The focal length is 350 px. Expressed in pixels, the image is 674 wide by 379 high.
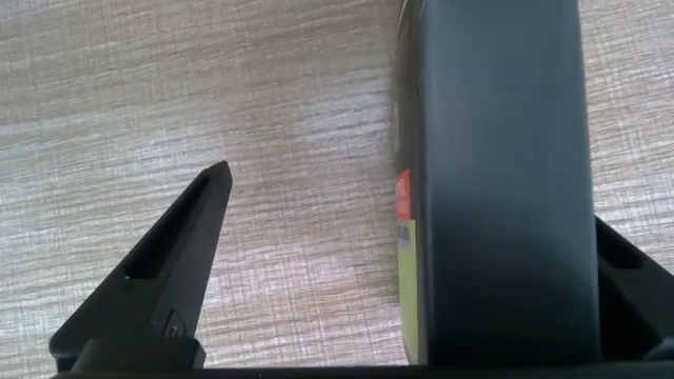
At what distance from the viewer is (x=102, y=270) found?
0.145m

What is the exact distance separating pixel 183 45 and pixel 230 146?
50mm

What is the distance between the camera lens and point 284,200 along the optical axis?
0.140 meters

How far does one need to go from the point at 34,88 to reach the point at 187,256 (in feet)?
0.439

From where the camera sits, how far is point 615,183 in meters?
0.129

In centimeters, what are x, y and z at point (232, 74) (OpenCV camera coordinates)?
(-4.4, -4.9, 14.5)

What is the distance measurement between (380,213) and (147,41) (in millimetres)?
126

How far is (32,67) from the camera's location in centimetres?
15.4

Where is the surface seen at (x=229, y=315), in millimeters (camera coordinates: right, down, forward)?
(-43, 52, 139)

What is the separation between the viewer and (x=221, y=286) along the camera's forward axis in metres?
0.140

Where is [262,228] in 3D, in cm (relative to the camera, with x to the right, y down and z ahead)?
(-3.0, 1.7, 14.0)

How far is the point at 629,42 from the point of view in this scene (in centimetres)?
13.3

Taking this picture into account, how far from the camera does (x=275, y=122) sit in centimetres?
14.2

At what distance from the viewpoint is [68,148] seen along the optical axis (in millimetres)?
150

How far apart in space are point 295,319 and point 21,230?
0.418 feet

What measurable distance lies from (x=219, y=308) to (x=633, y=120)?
0.588ft

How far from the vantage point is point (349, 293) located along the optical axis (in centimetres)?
13.6

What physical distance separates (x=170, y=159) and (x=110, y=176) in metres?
0.028
